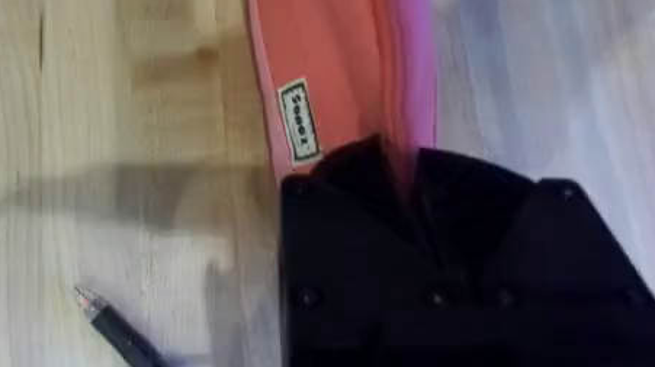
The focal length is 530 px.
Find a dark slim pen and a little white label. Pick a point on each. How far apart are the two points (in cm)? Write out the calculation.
Dark slim pen: at (140, 356), depth ≈ 24.0 cm
Little white label: at (292, 95), depth ≈ 23.0 cm
Offset across the image ≈ 13.6 cm
Depth offset = 24.0 - 23.0 = 1.0 cm
Distance = √(offset across the image² + depth offset²) = √(13.6² + 1.0²) = 13.6 cm
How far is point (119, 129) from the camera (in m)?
0.268
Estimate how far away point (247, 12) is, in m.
0.287
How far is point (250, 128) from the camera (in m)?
0.275
